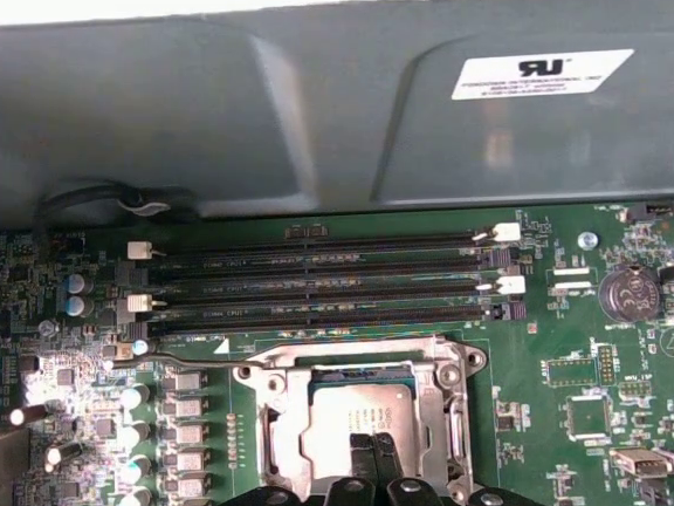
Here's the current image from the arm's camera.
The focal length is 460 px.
In terms of distance to the camera, between the grey case wall @ (317, 113) and the spot at (328, 467) the larger belongs to the spot at (328, 467).
The thin metal locking lever @ (208, 363) and the spot at (437, 253) are 10.3 cm apart.
The cpu cover @ (279, 425) is at a depth of 17.9 cm.
The distance between the lens and the coin battery @ (628, 294) is 18.5 cm.
In this image, the depth of the thin metal locking lever @ (208, 363) is roughly 18.3 cm.
The Euclidean distance from the grey case wall @ (317, 113) to the coin battery @ (628, 294) measures 15.5 cm.
As far as I can tell, the spot at (178, 29) is 7.8 cm from the camera.
The segment joining the spot at (18, 75) and the cpu cover @ (279, 425) has a length of 14.1 cm.
